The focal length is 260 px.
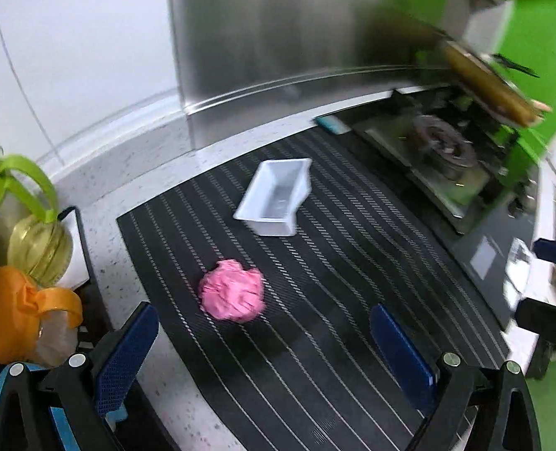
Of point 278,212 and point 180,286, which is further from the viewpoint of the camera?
point 278,212

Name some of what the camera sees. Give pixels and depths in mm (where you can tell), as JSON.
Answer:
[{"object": "green wall", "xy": [544, 24]}, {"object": "steel backsplash", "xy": [282, 36], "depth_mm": 259}, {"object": "black rack", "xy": [99, 314], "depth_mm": 188}, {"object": "crumpled pink paper ball", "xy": [232, 296], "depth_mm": 179}, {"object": "small white plastic tub", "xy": [273, 198], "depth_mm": 276}, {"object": "orange lid", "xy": [16, 319]}]

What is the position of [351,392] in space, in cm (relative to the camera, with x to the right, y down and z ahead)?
(6.6, 14.4, 18.2)

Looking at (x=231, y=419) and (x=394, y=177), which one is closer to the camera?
(x=231, y=419)

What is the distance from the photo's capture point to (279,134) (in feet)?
1.12

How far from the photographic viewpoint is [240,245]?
246 millimetres

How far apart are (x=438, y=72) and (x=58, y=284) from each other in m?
0.96

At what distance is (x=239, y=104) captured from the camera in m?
0.30

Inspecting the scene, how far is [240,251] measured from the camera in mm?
242

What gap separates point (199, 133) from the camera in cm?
29.5

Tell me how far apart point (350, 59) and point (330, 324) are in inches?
15.92

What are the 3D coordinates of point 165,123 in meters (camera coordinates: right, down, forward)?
(-0.125, -0.117, 0.253)

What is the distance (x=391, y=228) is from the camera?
0.28 metres

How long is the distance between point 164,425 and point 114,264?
16.3 cm

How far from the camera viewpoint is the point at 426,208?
0.29 meters

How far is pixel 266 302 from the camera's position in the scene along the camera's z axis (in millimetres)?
219

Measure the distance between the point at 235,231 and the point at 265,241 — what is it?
0.03m
